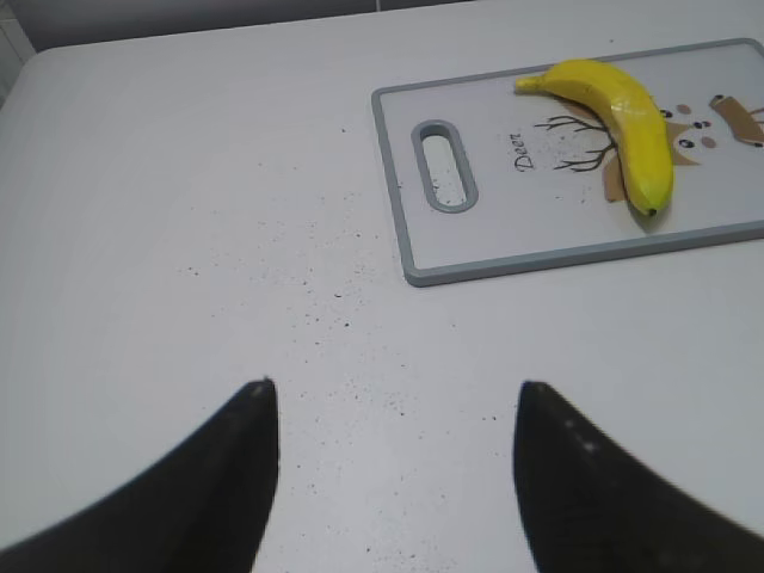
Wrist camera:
sideways move to the board at (561, 203):
Right 12.7 cm.
forward gap from the fingertips along the approach axis to the board at (561, 203):
32.7 cm.
